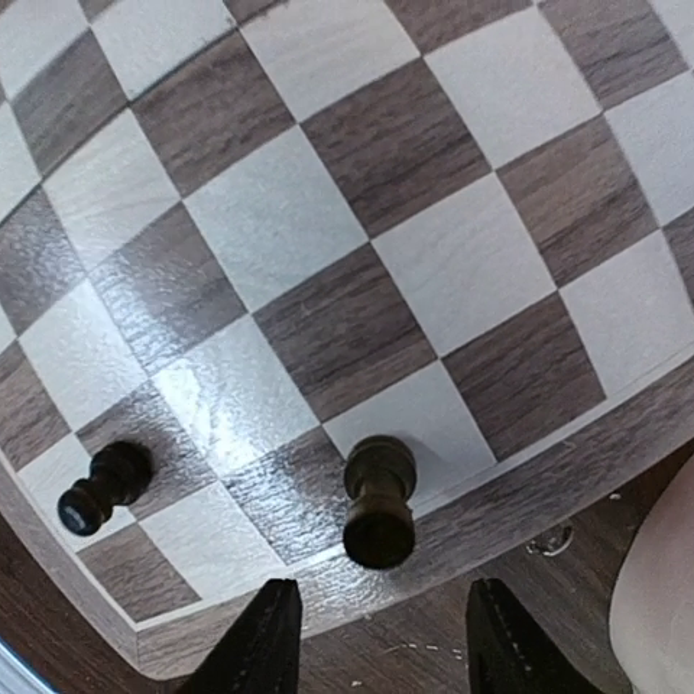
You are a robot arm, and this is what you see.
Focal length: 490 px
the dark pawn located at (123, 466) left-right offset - 6.3 cm left
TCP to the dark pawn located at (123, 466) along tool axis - 2.3 cm
